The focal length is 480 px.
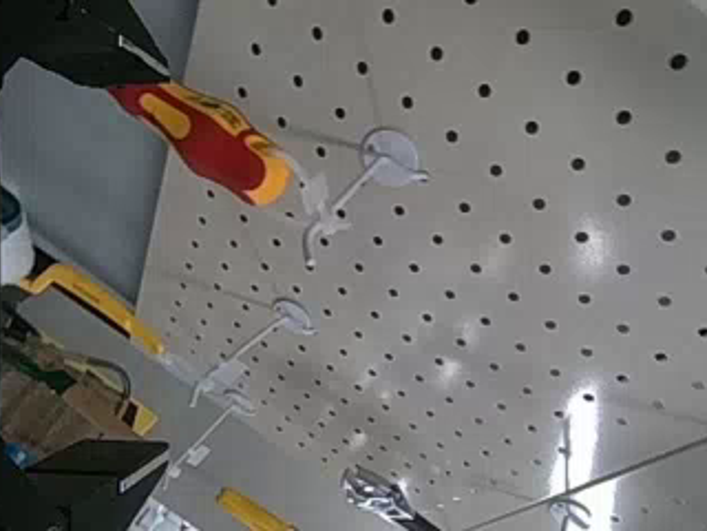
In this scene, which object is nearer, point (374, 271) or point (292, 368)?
point (374, 271)

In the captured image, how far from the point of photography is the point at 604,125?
8.23 inches

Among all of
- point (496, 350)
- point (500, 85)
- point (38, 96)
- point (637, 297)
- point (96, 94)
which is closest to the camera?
point (500, 85)

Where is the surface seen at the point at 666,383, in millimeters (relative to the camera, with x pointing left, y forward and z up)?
(-188, 269, -72)

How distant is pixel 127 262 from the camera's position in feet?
1.69

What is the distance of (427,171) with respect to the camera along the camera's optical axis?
264mm

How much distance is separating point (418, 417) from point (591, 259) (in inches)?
8.22

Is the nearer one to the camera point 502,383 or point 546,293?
point 546,293

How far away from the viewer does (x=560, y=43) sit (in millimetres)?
200

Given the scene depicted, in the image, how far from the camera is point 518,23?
0.669 feet

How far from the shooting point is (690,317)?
0.24 metres

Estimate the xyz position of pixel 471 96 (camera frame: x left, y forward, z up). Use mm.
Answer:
(-58, 231, 83)

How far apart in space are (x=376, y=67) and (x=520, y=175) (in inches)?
3.62

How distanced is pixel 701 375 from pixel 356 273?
22.0 centimetres

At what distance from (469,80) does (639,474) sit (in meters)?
0.30

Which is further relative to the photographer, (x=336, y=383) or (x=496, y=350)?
(x=336, y=383)

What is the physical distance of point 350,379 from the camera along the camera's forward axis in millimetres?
406

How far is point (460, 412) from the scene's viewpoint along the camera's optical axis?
0.37 m

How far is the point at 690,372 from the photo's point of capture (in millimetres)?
257

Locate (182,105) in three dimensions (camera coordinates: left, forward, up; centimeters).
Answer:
(6.9, 20.4, 6.6)

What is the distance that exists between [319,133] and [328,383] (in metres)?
0.23

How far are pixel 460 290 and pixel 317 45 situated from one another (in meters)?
0.16

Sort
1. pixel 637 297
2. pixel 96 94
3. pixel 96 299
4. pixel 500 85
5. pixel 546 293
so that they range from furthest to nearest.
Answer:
pixel 96 94, pixel 96 299, pixel 546 293, pixel 637 297, pixel 500 85
